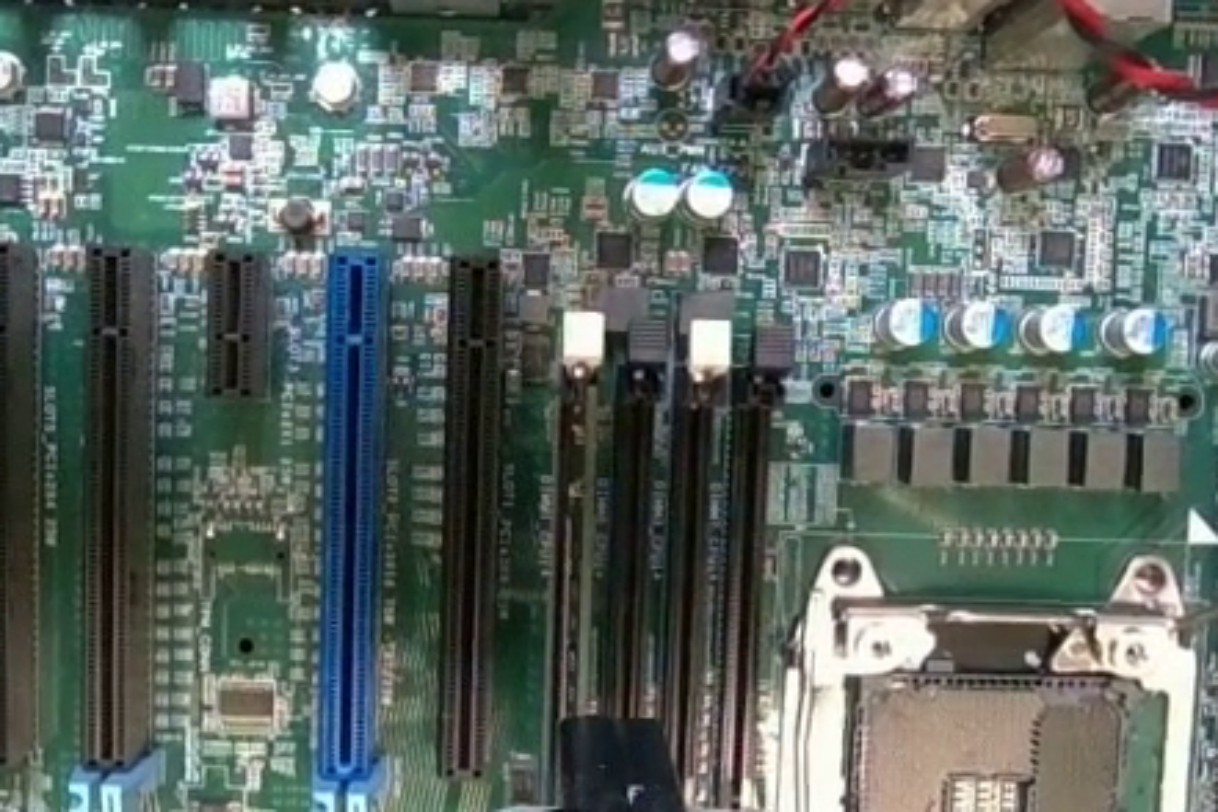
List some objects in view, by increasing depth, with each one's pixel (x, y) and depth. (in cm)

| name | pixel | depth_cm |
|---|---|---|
| cylindrical capacitor | [680, 51] | 17.9 |
| cylindrical capacitor | [893, 89] | 18.1 |
| black expansion slot | [120, 343] | 18.2 |
| black RAM slot | [238, 341] | 18.3 |
| black RAM slot | [473, 404] | 18.6 |
| cylindrical capacitor | [901, 324] | 18.8 |
| cylindrical capacitor | [1053, 330] | 18.8 |
| cylindrical capacitor | [1125, 332] | 18.8 |

